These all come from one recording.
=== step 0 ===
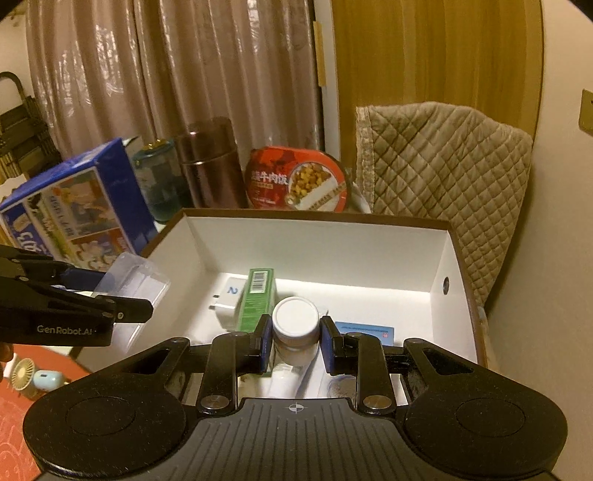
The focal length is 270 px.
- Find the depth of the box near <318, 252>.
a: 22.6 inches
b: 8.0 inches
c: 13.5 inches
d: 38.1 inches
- c
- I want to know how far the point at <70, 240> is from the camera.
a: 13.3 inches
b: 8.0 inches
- a
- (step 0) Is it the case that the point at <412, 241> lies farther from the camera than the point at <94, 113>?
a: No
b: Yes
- a
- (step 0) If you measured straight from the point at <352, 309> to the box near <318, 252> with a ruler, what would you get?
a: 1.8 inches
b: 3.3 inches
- b
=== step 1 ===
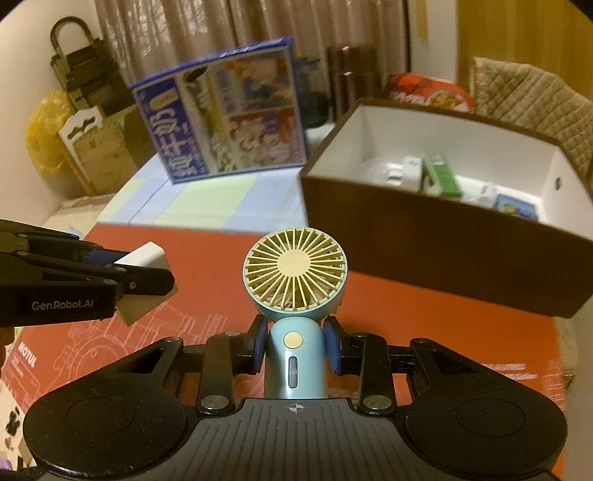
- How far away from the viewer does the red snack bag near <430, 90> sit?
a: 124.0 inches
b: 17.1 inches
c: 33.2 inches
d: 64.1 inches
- b
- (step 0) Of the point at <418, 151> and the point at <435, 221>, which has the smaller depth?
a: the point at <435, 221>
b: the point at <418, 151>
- a
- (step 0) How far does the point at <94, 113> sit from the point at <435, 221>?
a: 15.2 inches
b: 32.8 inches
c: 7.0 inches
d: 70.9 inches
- d
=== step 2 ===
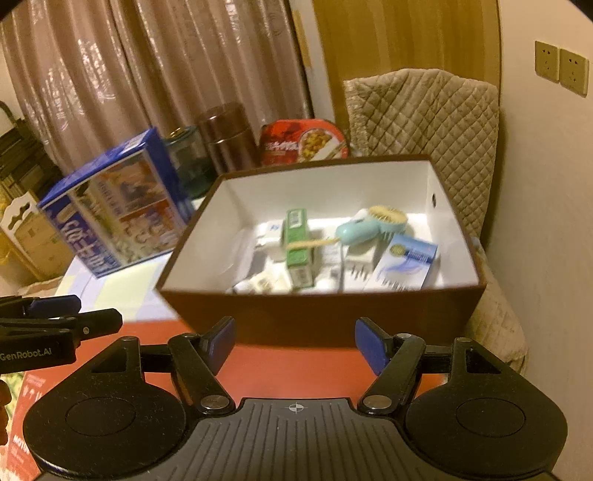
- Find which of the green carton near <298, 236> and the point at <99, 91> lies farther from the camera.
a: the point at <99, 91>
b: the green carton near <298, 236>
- a
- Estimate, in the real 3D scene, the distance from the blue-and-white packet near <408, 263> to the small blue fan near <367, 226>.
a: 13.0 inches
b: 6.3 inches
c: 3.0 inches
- c
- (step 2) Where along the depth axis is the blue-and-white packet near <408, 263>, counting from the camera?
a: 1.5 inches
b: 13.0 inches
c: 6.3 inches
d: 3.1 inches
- b
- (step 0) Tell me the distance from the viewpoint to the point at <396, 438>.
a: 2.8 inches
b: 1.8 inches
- b
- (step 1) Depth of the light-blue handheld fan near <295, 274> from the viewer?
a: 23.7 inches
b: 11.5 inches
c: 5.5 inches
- c
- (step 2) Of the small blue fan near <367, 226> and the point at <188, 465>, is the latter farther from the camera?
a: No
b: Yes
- a
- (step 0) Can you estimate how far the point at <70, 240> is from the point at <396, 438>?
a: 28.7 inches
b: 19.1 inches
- b
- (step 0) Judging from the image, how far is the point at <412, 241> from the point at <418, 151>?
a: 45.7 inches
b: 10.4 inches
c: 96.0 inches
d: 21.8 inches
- b
